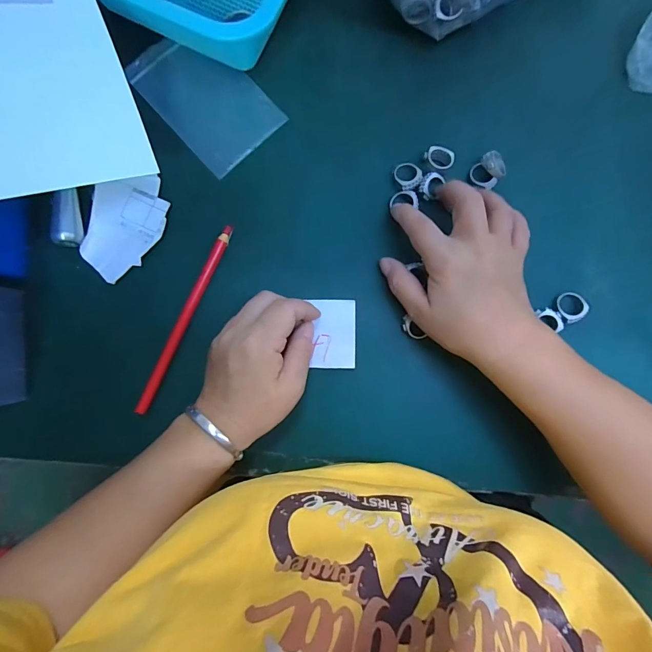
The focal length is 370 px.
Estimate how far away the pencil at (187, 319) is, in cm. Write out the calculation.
Edges: (229, 226), (139, 414)
True size across the view ≈ 17.0 cm
Size in the image = √((229 − 139)² + (414 − 226)²) = 208 px
Depth = focal length × true size ÷ size in the image = 370 × 17.0 ÷ 208 = 30.2 cm
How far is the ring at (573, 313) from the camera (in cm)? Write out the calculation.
Edges: (562, 293), (581, 320)
True size across the view ≈ 2.8 cm
Size in the image = √((581 − 562)² + (320 − 293)²) = 33 px
Depth = focal length × true size ÷ size in the image = 370 × 2.8 ÷ 33 = 31.4 cm
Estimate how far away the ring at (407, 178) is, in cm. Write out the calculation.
Edges: (392, 176), (423, 176)
True size across the view ≈ 2.6 cm
Size in the image = 423 − 392 = 31 px
Depth = focal length × true size ÷ size in the image = 370 × 2.6 ÷ 31 = 31.0 cm
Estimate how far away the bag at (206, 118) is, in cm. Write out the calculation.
Edges: (154, 44), (252, 152)
True size across the view ≈ 12.3 cm
Size in the image = √((252 − 154)² + (152 − 44)²) = 146 px
Depth = focal length × true size ÷ size in the image = 370 × 12.3 ÷ 146 = 31.2 cm
